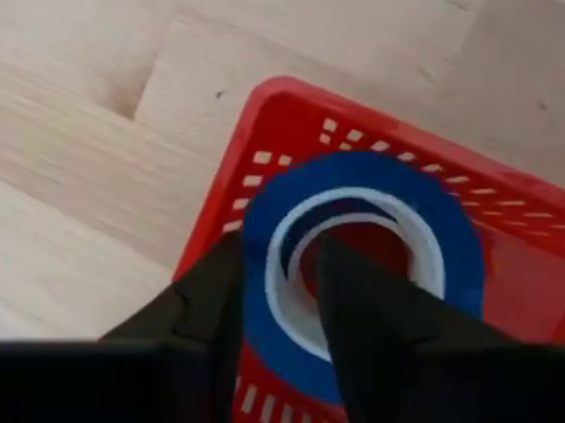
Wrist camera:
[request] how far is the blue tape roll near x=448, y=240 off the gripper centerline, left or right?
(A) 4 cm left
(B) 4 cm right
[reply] B
